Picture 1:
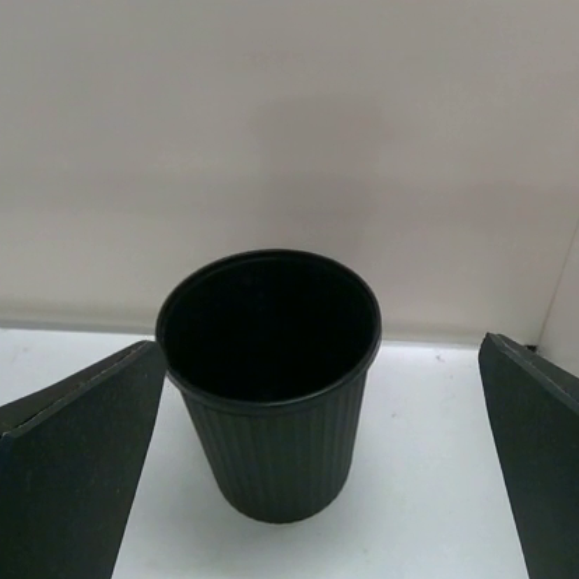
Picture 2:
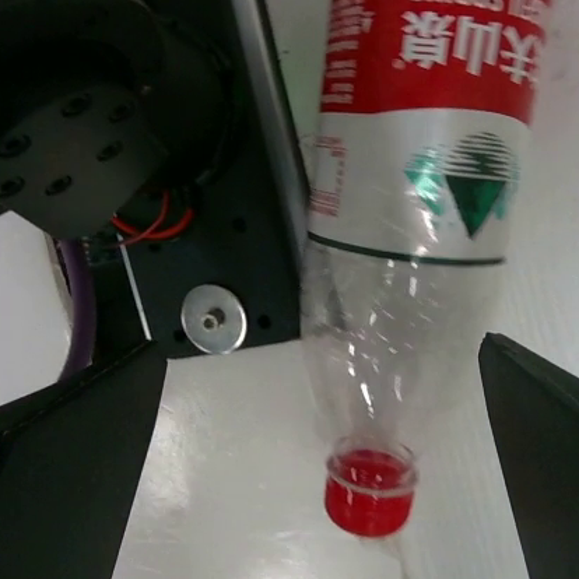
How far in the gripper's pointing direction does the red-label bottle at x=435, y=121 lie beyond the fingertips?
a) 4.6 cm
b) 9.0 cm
a
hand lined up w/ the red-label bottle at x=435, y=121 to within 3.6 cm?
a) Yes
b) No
b
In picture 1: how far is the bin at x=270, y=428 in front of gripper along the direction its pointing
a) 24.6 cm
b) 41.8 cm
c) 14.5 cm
c
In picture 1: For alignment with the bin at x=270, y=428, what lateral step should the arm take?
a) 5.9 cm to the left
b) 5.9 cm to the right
a
